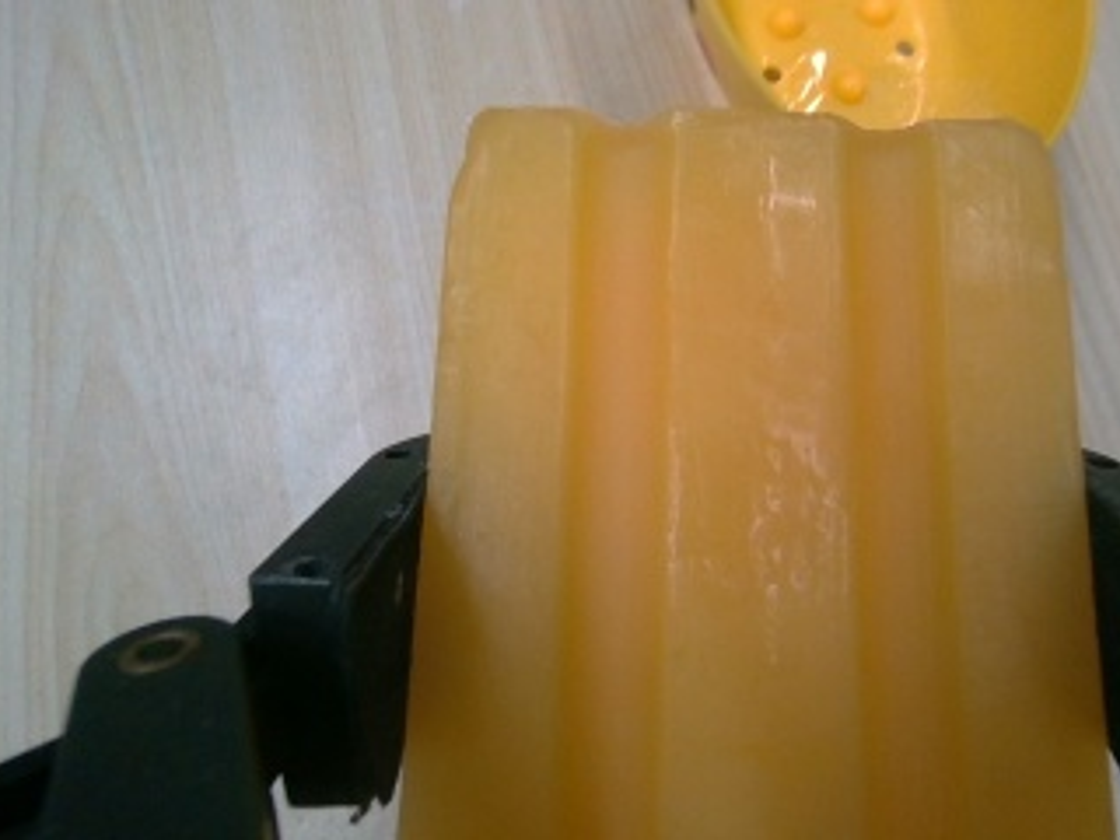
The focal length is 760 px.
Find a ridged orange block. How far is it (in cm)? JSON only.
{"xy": [757, 621], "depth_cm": 7.3}
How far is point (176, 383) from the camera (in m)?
0.175
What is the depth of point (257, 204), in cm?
18.5
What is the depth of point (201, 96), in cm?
19.1
